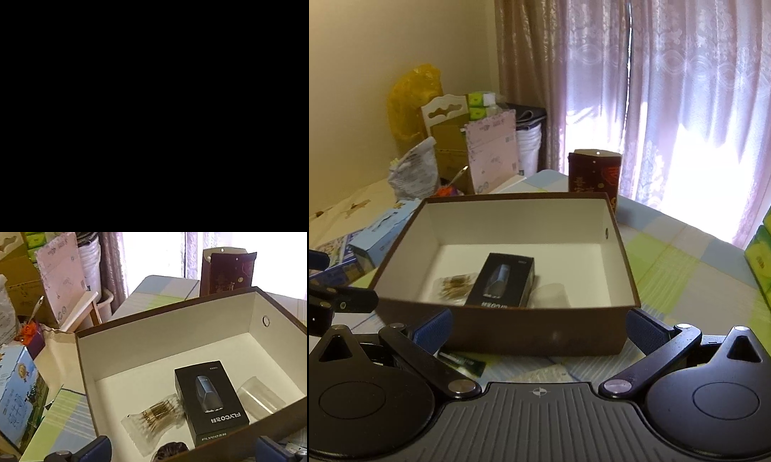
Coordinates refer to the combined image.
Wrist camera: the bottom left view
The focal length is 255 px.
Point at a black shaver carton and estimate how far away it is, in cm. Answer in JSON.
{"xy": [212, 412], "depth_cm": 35.0}
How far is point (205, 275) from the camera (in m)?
0.51
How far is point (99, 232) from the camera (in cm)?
128.8
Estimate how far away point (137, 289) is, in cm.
67.6
